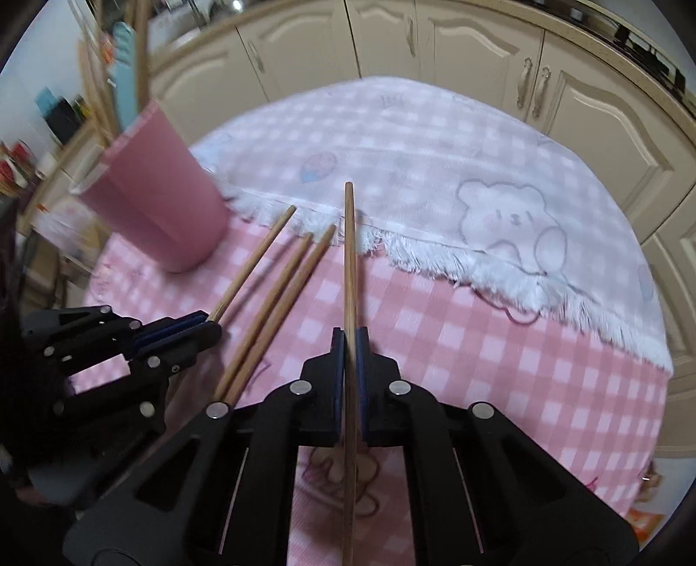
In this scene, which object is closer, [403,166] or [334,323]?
[334,323]

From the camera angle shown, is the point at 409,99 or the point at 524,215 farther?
the point at 409,99

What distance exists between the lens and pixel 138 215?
0.122 meters

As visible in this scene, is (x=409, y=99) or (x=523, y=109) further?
(x=523, y=109)

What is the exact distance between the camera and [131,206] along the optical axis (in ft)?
0.377

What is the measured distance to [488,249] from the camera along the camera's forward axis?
0.143 meters

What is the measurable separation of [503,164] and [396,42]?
84.5cm

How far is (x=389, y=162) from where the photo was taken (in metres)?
0.186

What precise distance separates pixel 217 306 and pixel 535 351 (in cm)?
18.7

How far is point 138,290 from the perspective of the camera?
18.6cm

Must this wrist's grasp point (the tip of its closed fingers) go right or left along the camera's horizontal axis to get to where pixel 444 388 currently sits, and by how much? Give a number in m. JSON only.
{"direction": "right", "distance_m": 0.046}

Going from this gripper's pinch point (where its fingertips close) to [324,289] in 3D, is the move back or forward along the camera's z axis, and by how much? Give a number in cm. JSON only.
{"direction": "forward", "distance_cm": 2.6}

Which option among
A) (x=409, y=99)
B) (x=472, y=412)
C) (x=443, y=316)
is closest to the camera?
(x=472, y=412)

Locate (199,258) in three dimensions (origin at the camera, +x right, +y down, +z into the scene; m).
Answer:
(-0.113, -0.007, 0.178)

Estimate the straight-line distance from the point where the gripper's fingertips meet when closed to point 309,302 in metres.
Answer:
0.038

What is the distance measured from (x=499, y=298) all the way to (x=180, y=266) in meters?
0.214

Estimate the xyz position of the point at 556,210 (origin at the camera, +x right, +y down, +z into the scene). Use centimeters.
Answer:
(14.3, -4.0, 14.3)

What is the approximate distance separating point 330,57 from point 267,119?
950mm

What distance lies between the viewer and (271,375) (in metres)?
0.139

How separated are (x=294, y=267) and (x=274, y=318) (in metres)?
0.034

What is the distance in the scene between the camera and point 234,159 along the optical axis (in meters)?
0.227

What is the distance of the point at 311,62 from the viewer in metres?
0.854

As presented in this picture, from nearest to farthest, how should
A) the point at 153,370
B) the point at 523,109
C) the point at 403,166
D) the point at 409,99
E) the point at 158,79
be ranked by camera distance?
1. the point at 153,370
2. the point at 403,166
3. the point at 409,99
4. the point at 523,109
5. the point at 158,79

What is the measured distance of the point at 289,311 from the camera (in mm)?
154

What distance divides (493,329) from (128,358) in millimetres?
200

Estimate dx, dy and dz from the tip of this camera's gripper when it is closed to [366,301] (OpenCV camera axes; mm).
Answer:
(8, -18, 18)

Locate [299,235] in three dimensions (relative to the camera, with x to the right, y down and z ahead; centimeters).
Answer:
(-3.4, -2.1, 17.4)
